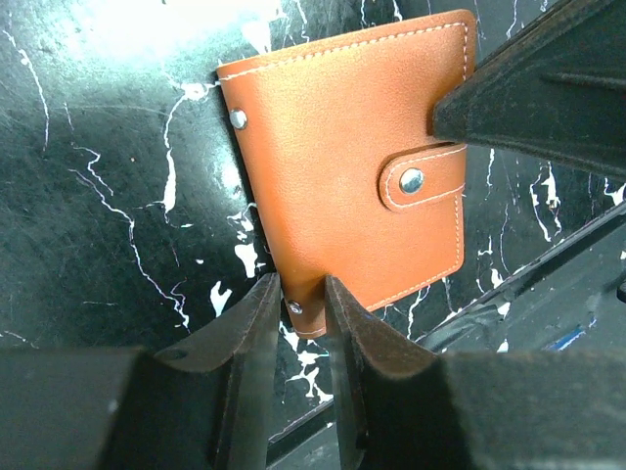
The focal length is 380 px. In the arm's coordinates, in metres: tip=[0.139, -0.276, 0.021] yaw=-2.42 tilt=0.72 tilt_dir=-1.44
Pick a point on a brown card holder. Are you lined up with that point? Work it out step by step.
Brown card holder: pixel (337, 108)
Going straight down, the gripper lands at: (300, 285)
Offset right in the image ≈ 0.007 m
Offset up in the image ≈ 0.066 m
Image right, in the arm's axes = (cos(yaw), sin(yaw)) = (cos(-2.42), sin(-2.42)) = (-0.751, -0.661)
Image up, in the arm's axes = (-sin(yaw), cos(yaw)) = (0.661, -0.751)
Move = offset right * image right + offset up * image up = 0.007 * (-0.751, -0.661) + 0.066 * (0.661, -0.751) = (0.038, -0.054) m
Goal = tip + move = (0.139, -0.276) + (0.038, -0.054) = (0.177, -0.330) m
Length of the move = sqrt(0.038^2 + (-0.054)^2) = 0.066 m
Lined up (within 0.02 m)? 0.066 >= 0.02, so no
